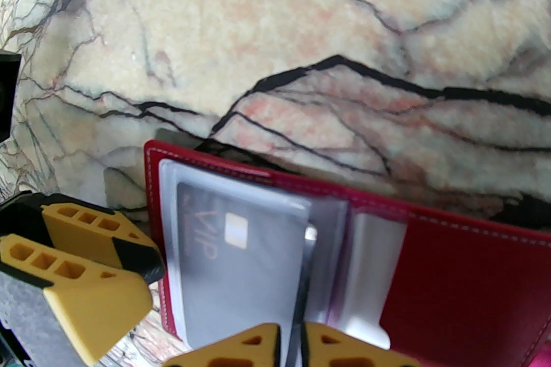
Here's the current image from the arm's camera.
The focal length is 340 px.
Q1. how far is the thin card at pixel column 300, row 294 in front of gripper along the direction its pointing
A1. 0.8 cm

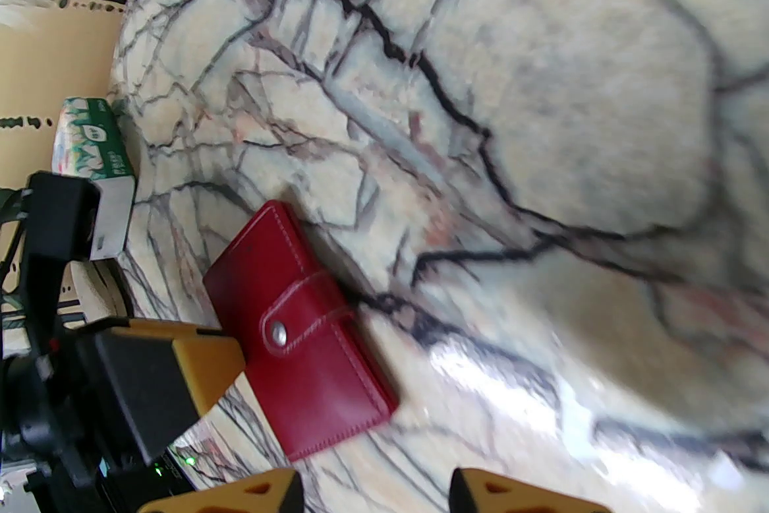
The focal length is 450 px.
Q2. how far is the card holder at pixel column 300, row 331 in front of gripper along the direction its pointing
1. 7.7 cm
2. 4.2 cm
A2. 1.

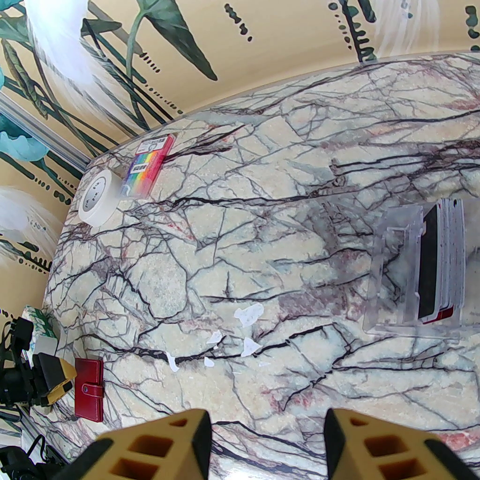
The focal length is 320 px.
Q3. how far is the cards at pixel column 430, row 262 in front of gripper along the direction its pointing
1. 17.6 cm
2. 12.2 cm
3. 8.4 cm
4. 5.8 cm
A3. 2.

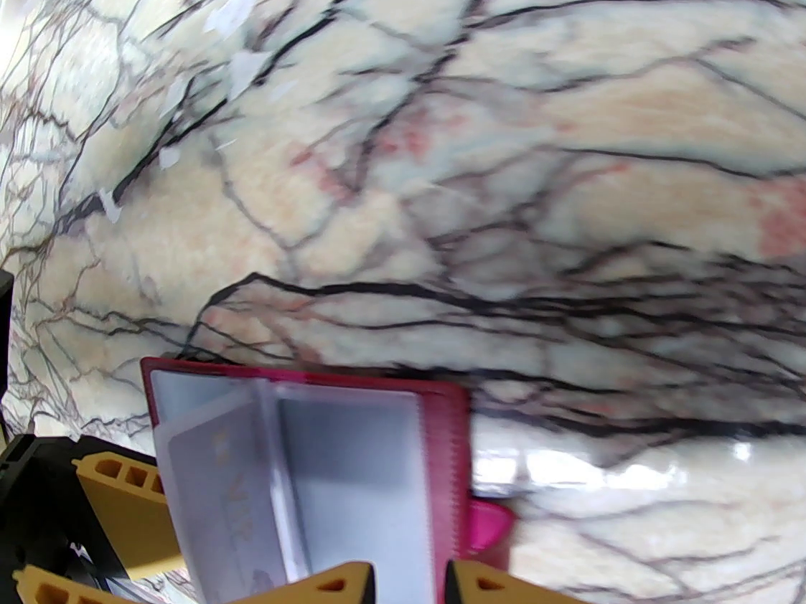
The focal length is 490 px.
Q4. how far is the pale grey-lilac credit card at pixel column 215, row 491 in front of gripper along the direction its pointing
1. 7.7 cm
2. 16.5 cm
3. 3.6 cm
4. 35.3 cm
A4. 3.

